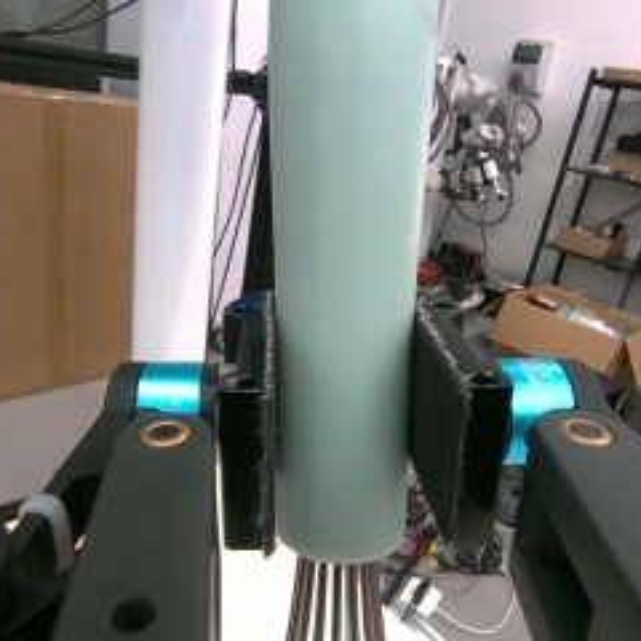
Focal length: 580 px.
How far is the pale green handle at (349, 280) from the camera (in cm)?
9.2
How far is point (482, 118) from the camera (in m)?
3.064
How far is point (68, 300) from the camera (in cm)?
175.1
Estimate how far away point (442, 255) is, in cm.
326.4
